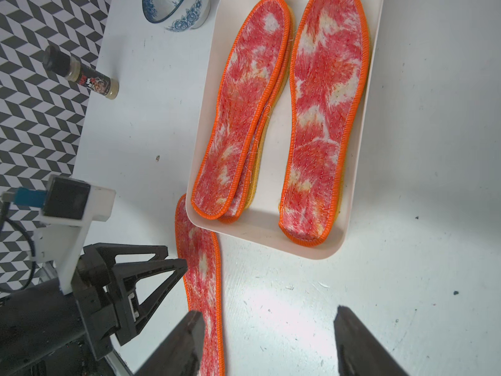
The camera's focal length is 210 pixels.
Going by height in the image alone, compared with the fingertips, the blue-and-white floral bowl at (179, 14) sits higher.
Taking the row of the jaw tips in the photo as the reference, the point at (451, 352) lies below it.
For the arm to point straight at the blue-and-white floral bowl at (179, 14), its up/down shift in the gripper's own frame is 6.6 inches up.
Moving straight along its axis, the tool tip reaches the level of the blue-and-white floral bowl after 11.9 inches.
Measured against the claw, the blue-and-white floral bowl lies left.
